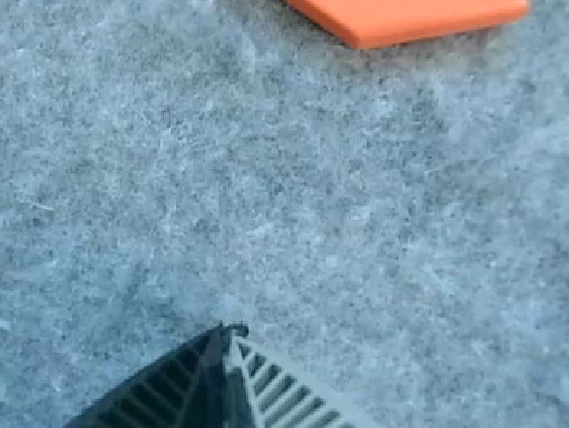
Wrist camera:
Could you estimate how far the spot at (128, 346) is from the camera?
13.7 cm
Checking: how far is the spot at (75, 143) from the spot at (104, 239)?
2.3 cm
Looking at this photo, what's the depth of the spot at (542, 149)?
13.9 cm
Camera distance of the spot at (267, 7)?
14.6 cm
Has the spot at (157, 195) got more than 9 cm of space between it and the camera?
Yes
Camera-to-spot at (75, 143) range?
14.3 cm
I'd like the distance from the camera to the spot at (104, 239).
14.0 cm
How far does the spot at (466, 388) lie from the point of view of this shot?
13.3 cm
